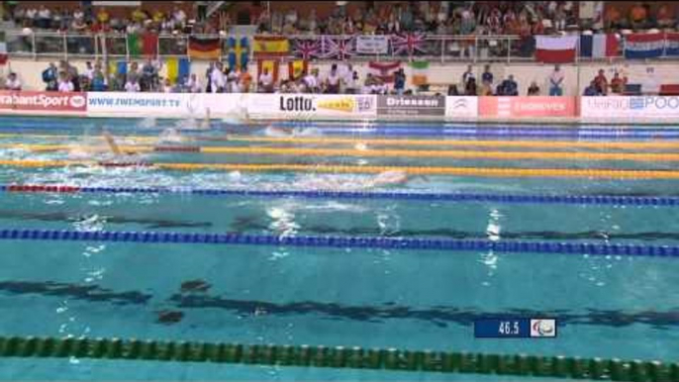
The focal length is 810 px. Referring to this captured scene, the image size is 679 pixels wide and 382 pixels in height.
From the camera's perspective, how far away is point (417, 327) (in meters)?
4.82

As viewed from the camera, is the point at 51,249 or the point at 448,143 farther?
the point at 448,143

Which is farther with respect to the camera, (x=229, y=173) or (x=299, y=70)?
(x=299, y=70)

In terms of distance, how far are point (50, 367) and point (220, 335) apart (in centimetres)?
97

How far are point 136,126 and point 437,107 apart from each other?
20.7 feet

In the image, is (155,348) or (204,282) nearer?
(155,348)

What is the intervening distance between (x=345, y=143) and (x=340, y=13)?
37.0 feet

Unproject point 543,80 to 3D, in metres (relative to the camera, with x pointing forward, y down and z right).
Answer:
(19.17, -2.62, 4.85)

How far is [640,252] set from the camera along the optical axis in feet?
19.9

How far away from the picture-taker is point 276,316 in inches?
196

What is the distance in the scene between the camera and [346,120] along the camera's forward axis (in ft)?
53.8

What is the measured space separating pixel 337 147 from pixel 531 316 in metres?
7.39

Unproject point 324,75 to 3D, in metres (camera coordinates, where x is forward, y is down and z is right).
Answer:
(19.84, -2.83, -0.38)

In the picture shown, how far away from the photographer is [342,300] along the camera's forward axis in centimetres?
530

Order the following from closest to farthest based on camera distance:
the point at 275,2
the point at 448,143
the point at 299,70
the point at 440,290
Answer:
the point at 440,290 < the point at 448,143 < the point at 299,70 < the point at 275,2

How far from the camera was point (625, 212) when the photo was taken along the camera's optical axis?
7.78 metres

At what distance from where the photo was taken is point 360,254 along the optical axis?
6336 mm

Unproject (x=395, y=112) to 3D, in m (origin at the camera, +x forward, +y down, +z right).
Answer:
(17.36, -1.69, 1.20)

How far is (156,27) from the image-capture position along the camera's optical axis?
72.7ft

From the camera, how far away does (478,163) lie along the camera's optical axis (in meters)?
10.7

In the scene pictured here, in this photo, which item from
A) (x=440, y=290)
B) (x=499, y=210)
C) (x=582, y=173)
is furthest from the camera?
(x=582, y=173)

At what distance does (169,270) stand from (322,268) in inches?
44.3

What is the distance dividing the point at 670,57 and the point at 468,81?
4698mm
